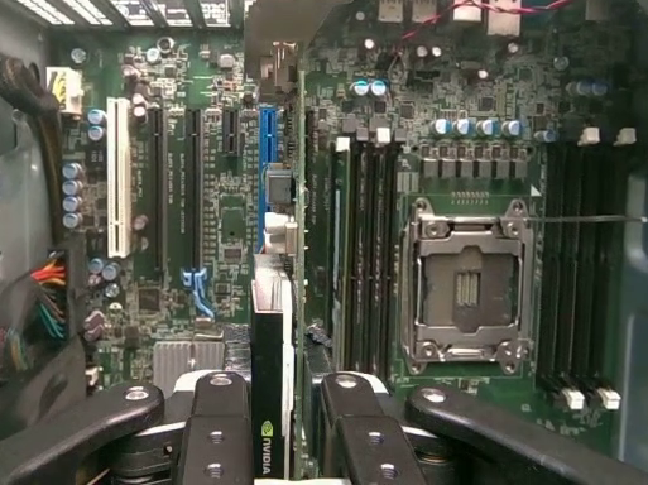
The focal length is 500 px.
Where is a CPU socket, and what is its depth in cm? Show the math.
Position in the image: (468, 292)
Opposite edges: (466, 361), (468, 216)
Apparent span = sqrt((468 - 466)**2 + (361 - 216)**2) = 145 px
Physical span ~ 8.4 cm
Depth = focal length * physical span / apparent span = 500 * 8.4 / 145 = 29.0 cm
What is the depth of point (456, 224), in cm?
28.0
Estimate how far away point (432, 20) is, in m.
0.261
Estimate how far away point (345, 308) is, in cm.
28.0
